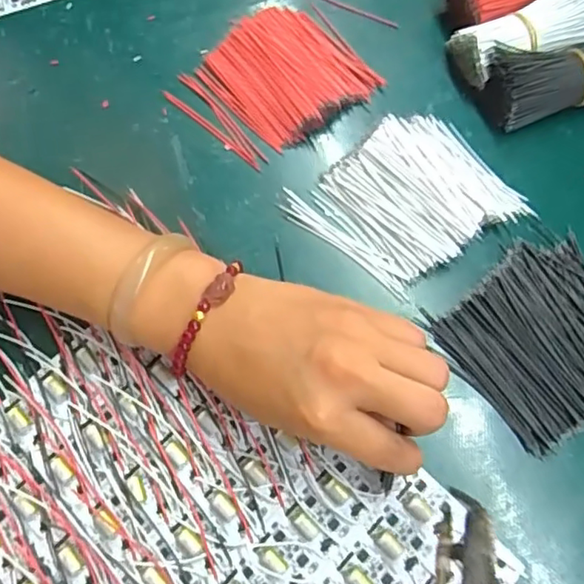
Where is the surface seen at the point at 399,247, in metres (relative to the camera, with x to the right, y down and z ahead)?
(0.062, -0.026, 0.345)

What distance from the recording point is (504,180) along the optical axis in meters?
0.368

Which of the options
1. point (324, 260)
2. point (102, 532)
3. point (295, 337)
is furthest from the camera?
point (324, 260)

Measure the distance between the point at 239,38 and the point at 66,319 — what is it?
8.24 inches

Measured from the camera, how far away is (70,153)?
1.198 ft

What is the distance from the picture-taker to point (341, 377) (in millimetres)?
250

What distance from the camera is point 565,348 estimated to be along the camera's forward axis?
32.0 centimetres

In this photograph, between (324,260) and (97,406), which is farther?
(324,260)

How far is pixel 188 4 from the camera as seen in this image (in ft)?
1.329

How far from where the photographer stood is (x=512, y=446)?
0.319m

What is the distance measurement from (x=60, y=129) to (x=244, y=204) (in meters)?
0.130

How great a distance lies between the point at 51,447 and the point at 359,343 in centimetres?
16.8

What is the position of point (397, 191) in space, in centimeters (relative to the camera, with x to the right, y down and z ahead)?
(6.2, -5.9, 34.7)

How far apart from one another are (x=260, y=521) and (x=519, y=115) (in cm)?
27.9

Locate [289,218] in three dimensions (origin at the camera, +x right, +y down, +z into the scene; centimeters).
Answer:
(-0.2, -4.4, 35.5)

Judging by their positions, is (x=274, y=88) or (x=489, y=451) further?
(x=274, y=88)

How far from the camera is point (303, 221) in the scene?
1.161 ft

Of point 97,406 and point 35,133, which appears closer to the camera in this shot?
point 97,406

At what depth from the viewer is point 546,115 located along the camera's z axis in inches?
14.48

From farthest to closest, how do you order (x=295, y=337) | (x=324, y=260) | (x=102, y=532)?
(x=324, y=260) → (x=102, y=532) → (x=295, y=337)

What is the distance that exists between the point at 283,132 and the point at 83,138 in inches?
5.02

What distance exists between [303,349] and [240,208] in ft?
0.418

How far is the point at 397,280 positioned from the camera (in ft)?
1.132
